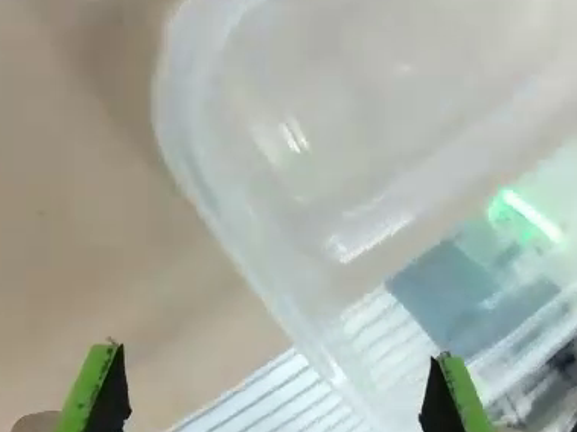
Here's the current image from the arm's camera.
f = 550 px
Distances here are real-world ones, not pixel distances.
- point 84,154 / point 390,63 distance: 5.6 in.
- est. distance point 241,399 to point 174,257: 12.9 in.
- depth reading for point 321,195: 10.5 in.
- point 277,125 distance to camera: 9.4 in.
